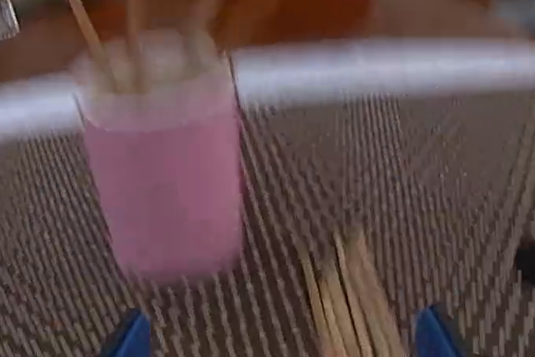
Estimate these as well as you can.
### Estimate the distance from the camera to the pink cup. Roughly is fine.
About 242 mm

### I need the width of the pink cup. Roughly is fine.
About 83 mm

